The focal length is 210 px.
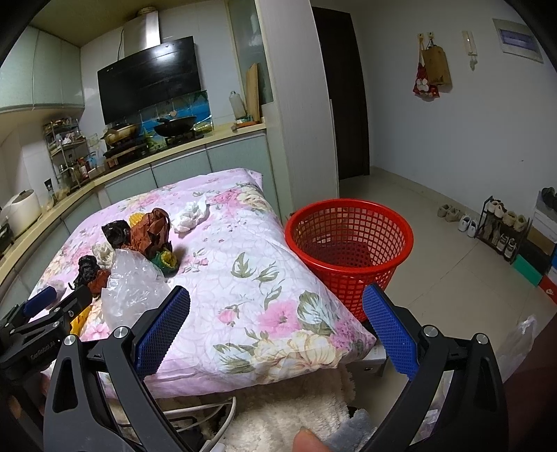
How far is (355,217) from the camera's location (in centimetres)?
40.4

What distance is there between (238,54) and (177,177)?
1.145 m

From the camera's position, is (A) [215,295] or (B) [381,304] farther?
(A) [215,295]

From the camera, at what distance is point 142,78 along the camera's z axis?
108.4 cm

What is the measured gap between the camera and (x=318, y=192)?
1.245m

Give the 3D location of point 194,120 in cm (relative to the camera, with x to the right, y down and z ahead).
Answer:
(-57.4, -75.3, 128.5)

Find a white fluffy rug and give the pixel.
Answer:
(279, 417)

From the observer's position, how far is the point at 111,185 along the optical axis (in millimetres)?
1029

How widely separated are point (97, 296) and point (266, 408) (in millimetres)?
290

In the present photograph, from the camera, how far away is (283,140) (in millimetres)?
1038

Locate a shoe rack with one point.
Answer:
(501, 226)

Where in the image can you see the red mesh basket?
(348, 243)

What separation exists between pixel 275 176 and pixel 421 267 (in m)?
1.066

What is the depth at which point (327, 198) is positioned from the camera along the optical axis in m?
1.285

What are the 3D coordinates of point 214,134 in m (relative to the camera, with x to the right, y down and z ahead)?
(-0.402, -0.610, 1.248)

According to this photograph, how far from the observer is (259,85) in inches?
43.52

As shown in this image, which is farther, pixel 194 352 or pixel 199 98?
pixel 199 98

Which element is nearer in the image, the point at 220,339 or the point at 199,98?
the point at 220,339

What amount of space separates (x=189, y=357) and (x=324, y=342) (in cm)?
11.9

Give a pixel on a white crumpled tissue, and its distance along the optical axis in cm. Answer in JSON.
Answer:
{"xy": [191, 215], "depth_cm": 36.9}

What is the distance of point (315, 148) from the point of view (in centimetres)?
110.8
